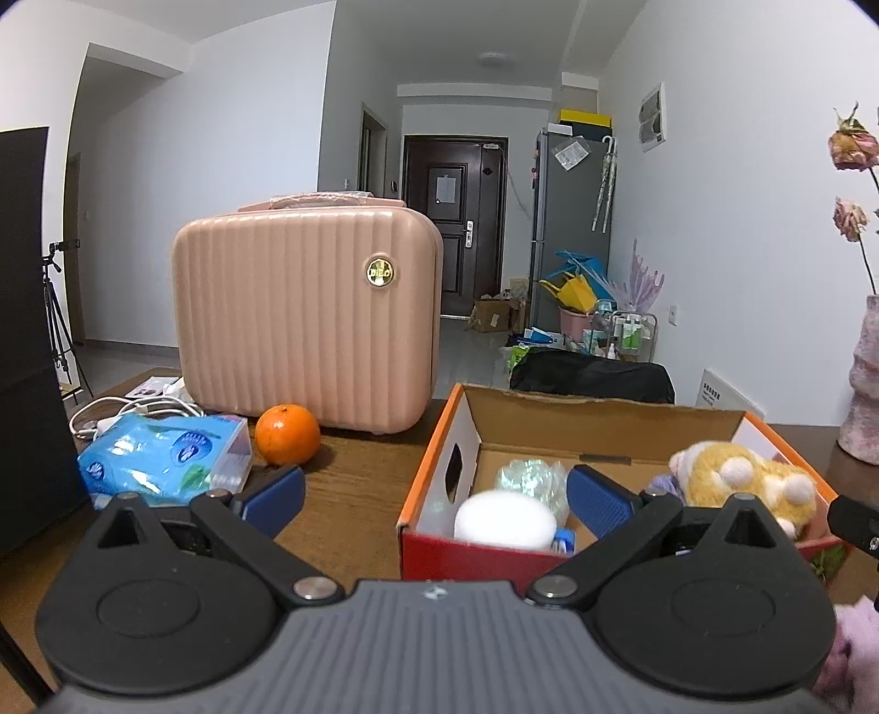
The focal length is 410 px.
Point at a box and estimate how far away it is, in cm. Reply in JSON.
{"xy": [489, 316], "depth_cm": 418.8}
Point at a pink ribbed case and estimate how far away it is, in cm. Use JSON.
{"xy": [282, 316], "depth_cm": 39.3}
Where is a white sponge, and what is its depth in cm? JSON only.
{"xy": [505, 519], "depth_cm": 22.5}
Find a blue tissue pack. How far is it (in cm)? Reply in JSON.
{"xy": [172, 459], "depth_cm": 26.5}
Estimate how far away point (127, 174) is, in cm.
248.1
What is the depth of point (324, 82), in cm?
216.4
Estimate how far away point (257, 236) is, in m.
0.370
